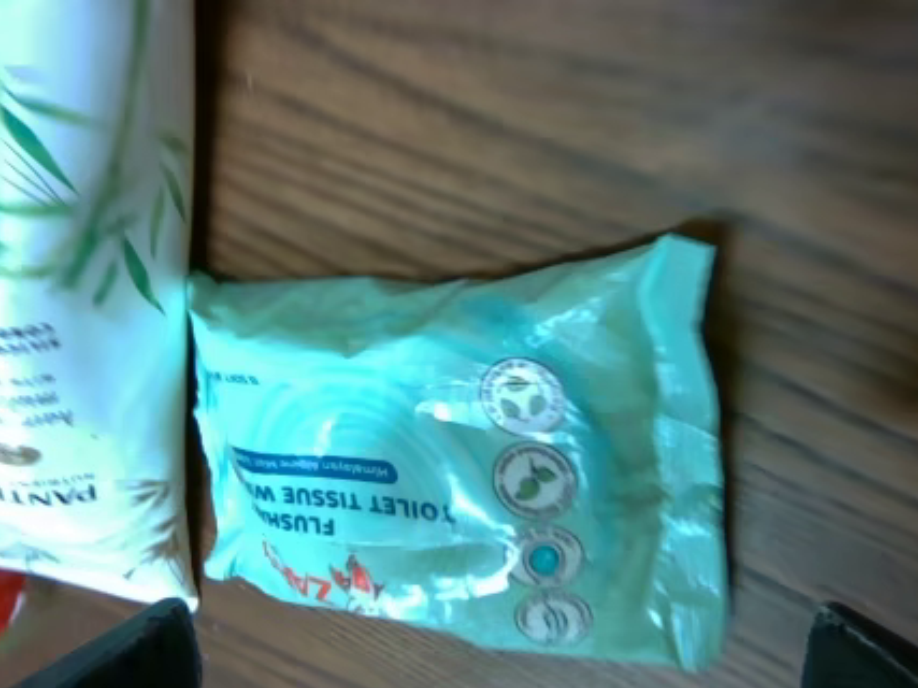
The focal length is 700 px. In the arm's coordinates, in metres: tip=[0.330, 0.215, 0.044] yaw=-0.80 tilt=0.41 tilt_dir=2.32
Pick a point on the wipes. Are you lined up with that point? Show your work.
Wipes: at (459, 506)
Where the gripper would land: (569, 518)
Offset right in the image ~ -0.020 m
Offset up in the image ~ -0.001 m
Image right, in the arm's axes = (cos(yaw), sin(yaw)) = (cos(-0.80), sin(-0.80)) = (0.697, -0.717)
Image up, in the arm's axes = (-sin(yaw), cos(yaw)) = (0.717, 0.697)
Move = offset right * image right + offset up * image up = -0.020 * (0.697, -0.717) + (-0.001) * (0.717, 0.697) = (-0.015, 0.014) m
Target = tip + move = (0.330, 0.215) + (-0.015, 0.014) = (0.315, 0.229) m
Length of the move = sqrt((-0.015)**2 + 0.014**2) = 0.021 m
Lined up (within 0.02 m)? 0.021 >= 0.02, so no
